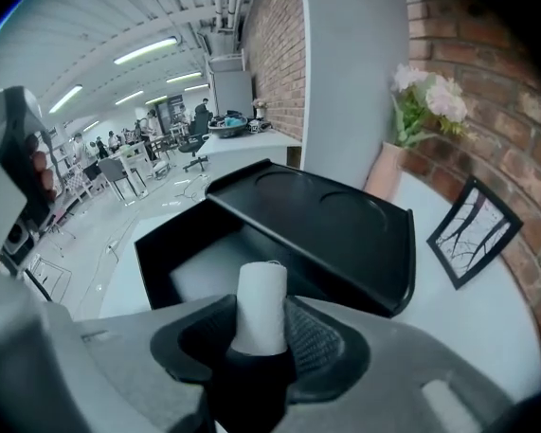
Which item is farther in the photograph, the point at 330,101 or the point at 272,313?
the point at 330,101

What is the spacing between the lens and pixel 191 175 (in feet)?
7.654

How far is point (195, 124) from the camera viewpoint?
2.292 metres

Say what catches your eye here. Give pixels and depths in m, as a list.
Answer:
- white cylinder (261, 307): 0.093 m

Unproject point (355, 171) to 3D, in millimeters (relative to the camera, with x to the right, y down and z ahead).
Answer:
(193, -101, 293)

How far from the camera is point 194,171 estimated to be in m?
2.442

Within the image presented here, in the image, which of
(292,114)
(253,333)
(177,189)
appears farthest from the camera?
(177,189)

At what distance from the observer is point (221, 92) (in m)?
1.536

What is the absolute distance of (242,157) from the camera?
2.587ft

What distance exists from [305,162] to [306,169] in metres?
0.013

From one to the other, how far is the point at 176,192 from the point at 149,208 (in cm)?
48.4

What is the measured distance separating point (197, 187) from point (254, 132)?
137.5 cm

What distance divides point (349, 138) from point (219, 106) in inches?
82.53

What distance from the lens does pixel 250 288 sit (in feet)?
0.323

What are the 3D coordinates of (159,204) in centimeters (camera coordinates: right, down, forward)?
(-162.6, -19.5, 177.0)

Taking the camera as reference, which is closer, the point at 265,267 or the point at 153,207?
the point at 265,267

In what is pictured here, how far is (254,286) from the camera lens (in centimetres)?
9.9

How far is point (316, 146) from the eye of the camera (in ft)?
0.783
